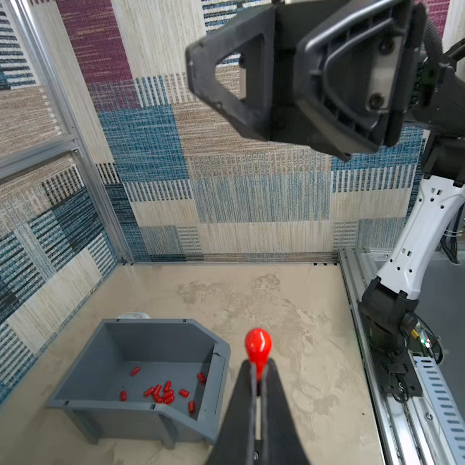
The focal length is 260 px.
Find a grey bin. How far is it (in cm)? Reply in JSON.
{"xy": [176, 349], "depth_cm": 52.9}
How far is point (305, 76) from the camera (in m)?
0.105
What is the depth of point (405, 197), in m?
0.687
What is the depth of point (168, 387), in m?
0.501
